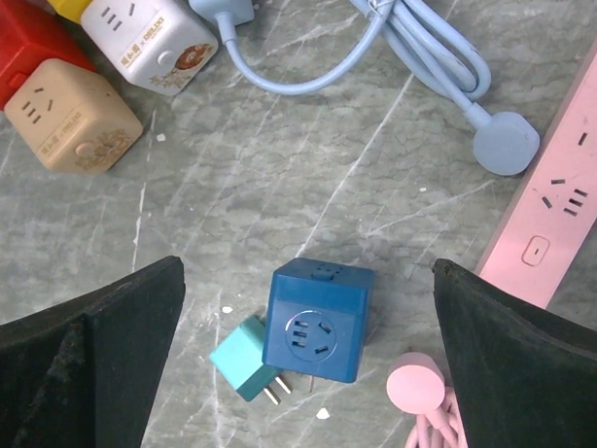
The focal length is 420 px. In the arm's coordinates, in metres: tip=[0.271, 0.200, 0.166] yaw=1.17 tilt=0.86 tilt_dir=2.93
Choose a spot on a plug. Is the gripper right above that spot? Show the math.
Plug: pixel (319, 292)
Spot straight below the gripper: (363, 232)
Gap right in the picture ≈ -0.019 m
Gap up in the picture ≈ -0.032 m
Picture right, in the arm's axes = (cos(yaw), sin(yaw)) = (cos(1.17), sin(1.17)) = (0.390, 0.921)
Picture up, in the arm's axes = (-sin(yaw), cos(yaw)) = (-0.921, 0.390)
Move = gap right × picture right + gap up × picture up = -0.019 × (0.390, 0.921) + (-0.032) × (-0.921, 0.390) = (0.022, -0.030) m
New position = tip + move = (0.271, 0.200) + (0.022, -0.030) = (0.293, 0.170) m
Length of the move = √(0.022² + (-0.030)²) = 0.037 m
Lined up (within 0.02 m)? 0.037 ≥ 0.02, so no
